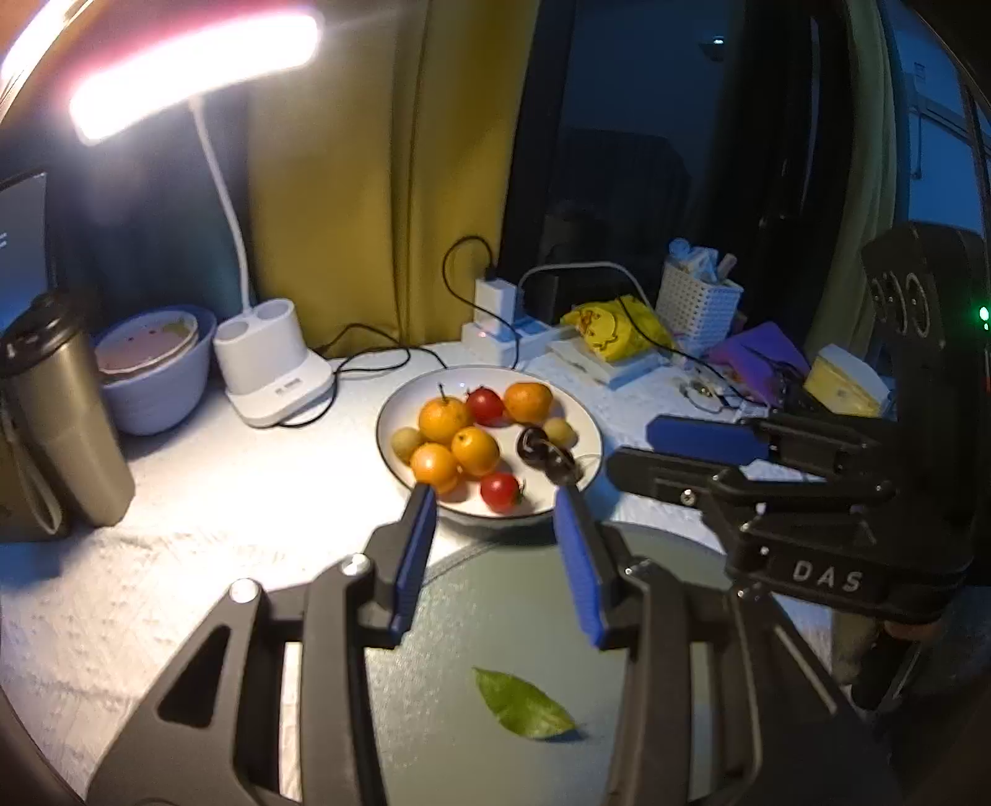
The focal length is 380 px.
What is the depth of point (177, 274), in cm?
26.3
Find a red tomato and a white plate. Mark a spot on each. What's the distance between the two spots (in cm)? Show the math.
Red tomato: at (500, 488), depth ≈ 24.2 cm
White plate: at (404, 412), depth ≈ 30.7 cm
Gap in the image plane ≈ 9.1 cm
Depth gap = 30.7 - 24.2 = 6.5 cm
Distance = √(gap in the image plane² + depth gap²) = √(9.1² + 6.5²) = 11.2 cm
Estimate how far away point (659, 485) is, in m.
0.12
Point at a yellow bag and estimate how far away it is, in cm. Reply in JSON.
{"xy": [604, 325], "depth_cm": 41.1}
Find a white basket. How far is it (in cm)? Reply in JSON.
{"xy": [697, 312], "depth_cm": 45.6}
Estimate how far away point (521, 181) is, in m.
0.42
